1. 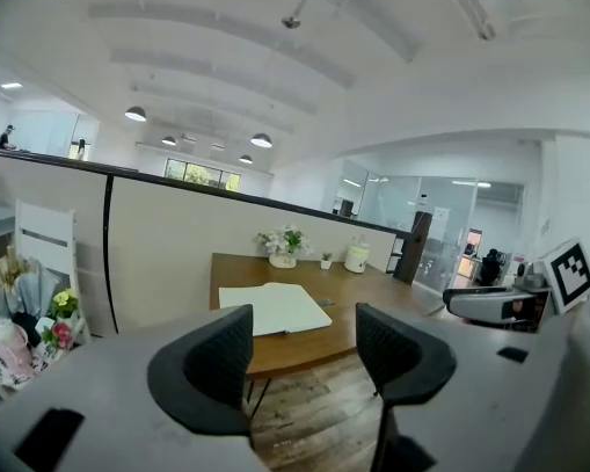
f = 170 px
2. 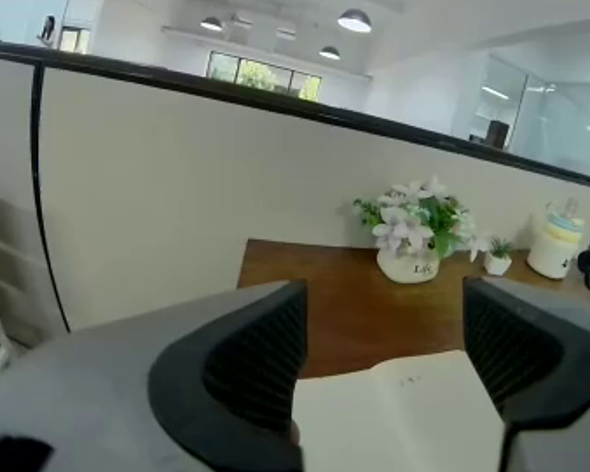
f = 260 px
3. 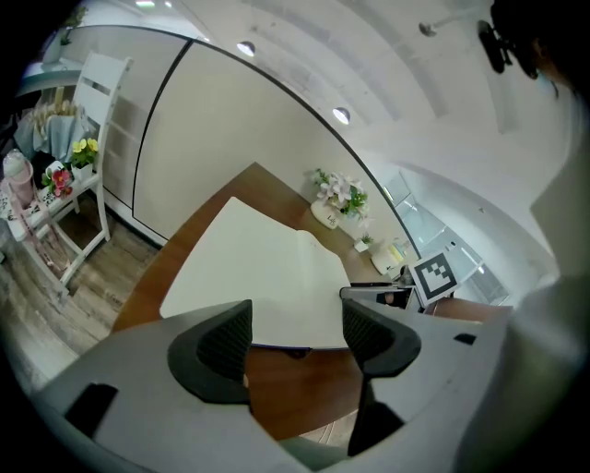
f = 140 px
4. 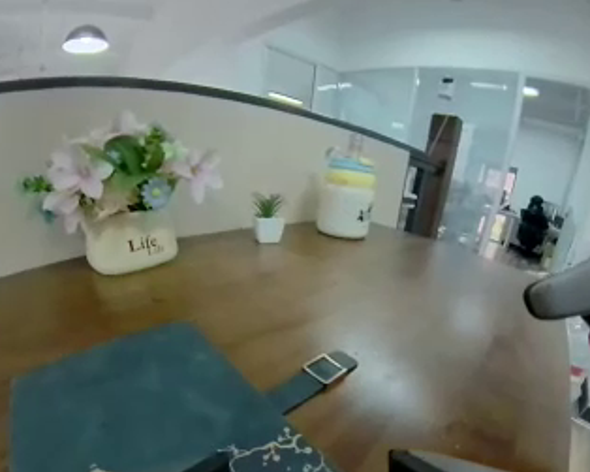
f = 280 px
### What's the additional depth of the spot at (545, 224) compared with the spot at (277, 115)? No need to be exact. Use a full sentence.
Seen from the camera, the spot at (545, 224) lies further off than the spot at (277, 115) by about 300 cm.

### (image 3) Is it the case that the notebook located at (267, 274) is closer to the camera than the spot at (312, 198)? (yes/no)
Yes

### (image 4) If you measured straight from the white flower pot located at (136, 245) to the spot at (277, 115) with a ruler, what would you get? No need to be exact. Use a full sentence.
The 3D distance between the white flower pot located at (136, 245) and the spot at (277, 115) comes to 41 cm.

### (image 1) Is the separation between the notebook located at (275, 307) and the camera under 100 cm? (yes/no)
Yes

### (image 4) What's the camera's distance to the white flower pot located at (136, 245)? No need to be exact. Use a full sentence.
From the lens, the white flower pot located at (136, 245) is about 35 cm away.

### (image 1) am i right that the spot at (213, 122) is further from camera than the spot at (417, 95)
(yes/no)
Yes

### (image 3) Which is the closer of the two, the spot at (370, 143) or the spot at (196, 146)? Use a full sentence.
Checking the spot at (370, 143) against the spot at (196, 146), the one with less depth is the spot at (196, 146).

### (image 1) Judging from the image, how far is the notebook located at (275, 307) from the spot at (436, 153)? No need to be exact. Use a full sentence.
The distance separating the notebook located at (275, 307) and the spot at (436, 153) is roughly 398 cm.

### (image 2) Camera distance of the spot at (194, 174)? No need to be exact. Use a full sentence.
The spot at (194, 174) has a depth from the camera of 50 cm.

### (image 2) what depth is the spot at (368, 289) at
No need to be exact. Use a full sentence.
The distance between the camera and the spot at (368, 289) comes out to 46 cm.

